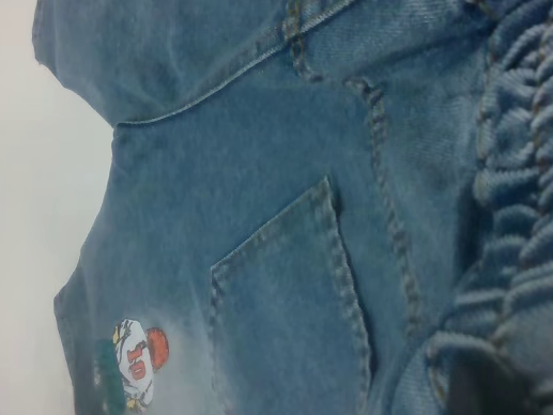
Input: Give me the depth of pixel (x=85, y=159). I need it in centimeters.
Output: About 54.5 centimeters from the camera.
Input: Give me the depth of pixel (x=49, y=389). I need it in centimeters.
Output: About 69.3 centimeters from the camera.
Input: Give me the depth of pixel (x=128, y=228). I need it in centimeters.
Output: About 41.8 centimeters from the camera.
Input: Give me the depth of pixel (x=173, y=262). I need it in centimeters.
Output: About 37.5 centimeters from the camera.
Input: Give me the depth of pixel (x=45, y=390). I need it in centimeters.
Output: About 70.5 centimeters from the camera.
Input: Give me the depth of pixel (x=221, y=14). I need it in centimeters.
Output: About 31.6 centimeters from the camera.
